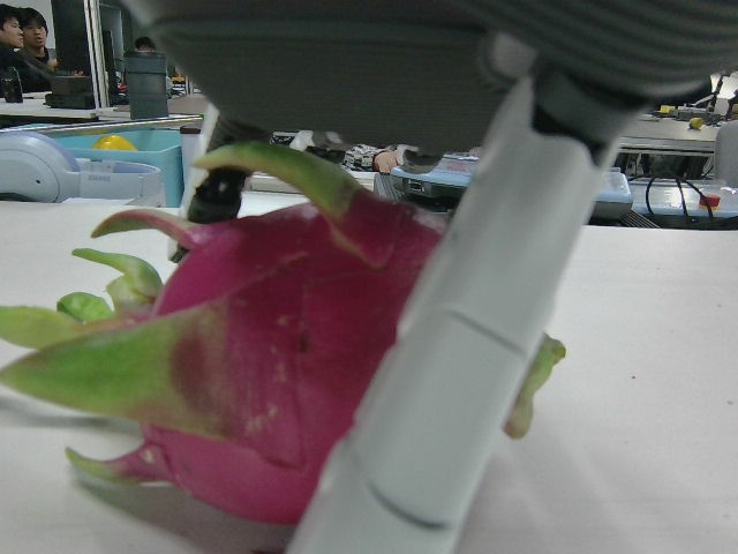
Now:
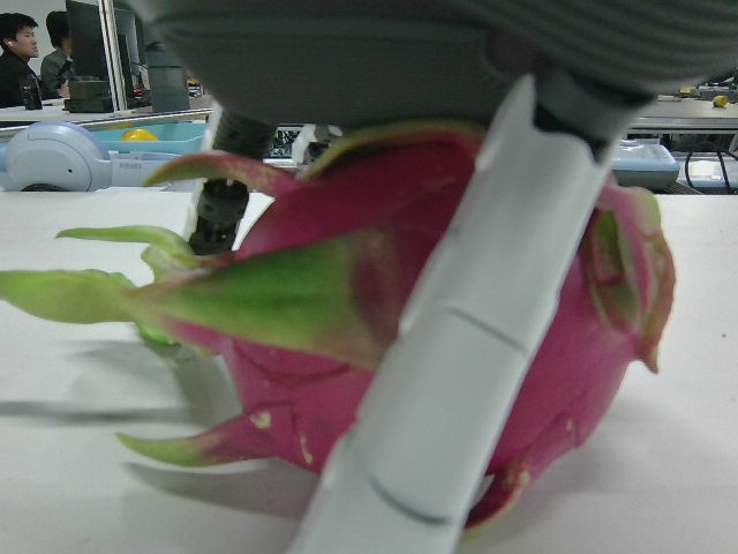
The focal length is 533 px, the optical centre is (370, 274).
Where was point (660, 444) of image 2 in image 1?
[549, 485]
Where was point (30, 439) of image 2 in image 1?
out of view
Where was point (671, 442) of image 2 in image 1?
[560, 483]
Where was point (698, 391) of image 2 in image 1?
[596, 433]
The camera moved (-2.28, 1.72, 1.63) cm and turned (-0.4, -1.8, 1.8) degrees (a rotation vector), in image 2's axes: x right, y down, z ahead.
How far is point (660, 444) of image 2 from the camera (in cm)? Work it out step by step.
Match in image 1: (549, 485)
Lens distortion: small
With the camera's turn undone = (549, 485) rotated by (0.4, 1.8, -1.8) degrees = (574, 477)
Parallax in x = 574 - 660 = -86 px
Pixels from centre = 574 - 370 = 204 px
Depth = (focal length · move right - pixels from centre · move ahead) / parallax = (533 · (-2.28) - 204 · 1.63) / (-86) = (-1215.24 - 332.52) / (-86) = -1547.76 / (-86) = 18.0 cm
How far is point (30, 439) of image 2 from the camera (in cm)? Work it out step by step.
Match in image 1: out of view, so can't triangulate
Estimated depth ≈ 18.2 cm
